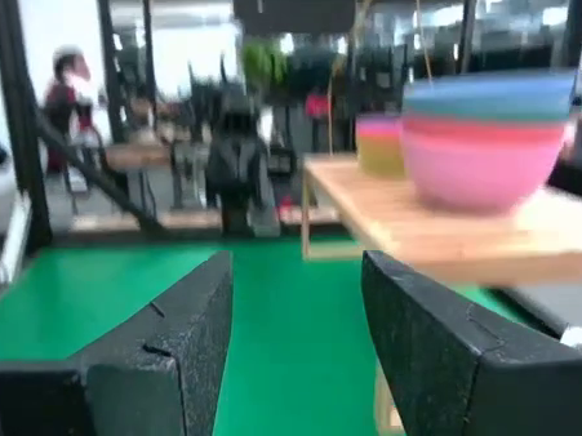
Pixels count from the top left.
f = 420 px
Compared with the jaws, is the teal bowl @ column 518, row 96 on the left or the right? right
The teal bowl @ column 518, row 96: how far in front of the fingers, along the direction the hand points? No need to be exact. ~27 centimeters
